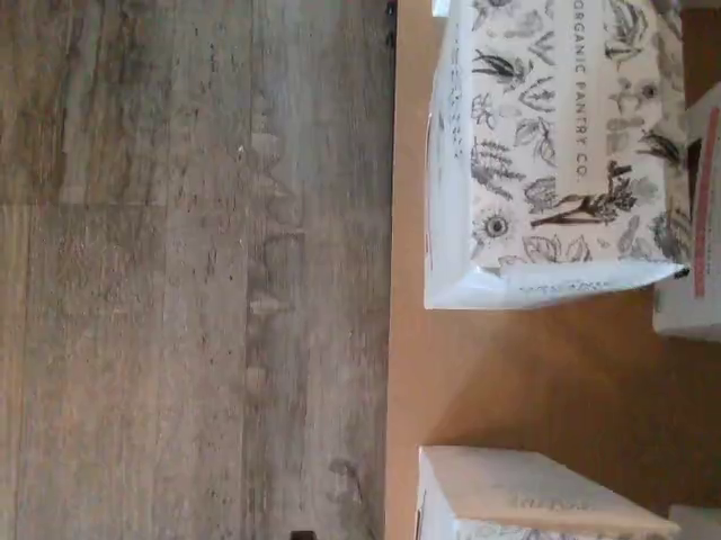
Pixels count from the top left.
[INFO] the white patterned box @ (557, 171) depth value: 197 mm
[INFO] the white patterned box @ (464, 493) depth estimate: 227 mm
